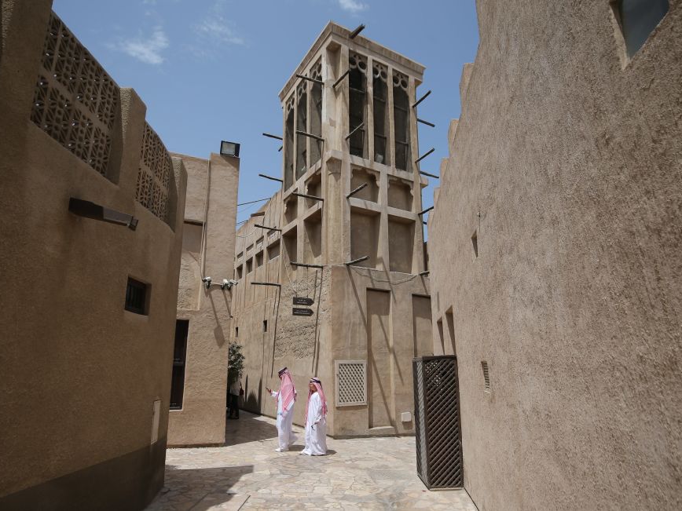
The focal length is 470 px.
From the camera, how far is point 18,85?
11.3ft

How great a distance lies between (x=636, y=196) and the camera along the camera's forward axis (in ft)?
6.20

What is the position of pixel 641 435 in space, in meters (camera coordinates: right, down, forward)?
(1.25, 0.75, 1.93)

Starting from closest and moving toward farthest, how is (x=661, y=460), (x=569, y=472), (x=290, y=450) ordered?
(x=661, y=460) → (x=569, y=472) → (x=290, y=450)

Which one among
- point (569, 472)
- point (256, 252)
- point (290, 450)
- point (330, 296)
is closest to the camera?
point (569, 472)

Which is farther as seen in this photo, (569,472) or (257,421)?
(257,421)

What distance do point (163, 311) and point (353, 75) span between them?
1219 cm

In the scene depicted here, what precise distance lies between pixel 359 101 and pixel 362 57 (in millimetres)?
1458

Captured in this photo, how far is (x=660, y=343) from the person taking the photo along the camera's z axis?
5.82ft

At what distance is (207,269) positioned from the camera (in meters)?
10.8

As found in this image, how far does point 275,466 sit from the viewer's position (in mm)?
8354

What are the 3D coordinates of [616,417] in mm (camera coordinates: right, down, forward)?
(1252, 739, 2115)

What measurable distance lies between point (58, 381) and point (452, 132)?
558cm

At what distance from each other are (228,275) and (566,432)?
30.1ft

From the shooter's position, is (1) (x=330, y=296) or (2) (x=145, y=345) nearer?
(2) (x=145, y=345)

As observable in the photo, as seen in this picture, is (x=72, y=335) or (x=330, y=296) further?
(x=330, y=296)

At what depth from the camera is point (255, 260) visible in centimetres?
1982

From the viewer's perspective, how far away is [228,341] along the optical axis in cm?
1043

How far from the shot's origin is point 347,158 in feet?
47.3

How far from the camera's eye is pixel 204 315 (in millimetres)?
10482

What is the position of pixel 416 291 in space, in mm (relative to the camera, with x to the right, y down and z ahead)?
(2279, 1096, 14145)

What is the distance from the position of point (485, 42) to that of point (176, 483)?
7021mm

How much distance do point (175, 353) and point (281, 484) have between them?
4.31 meters
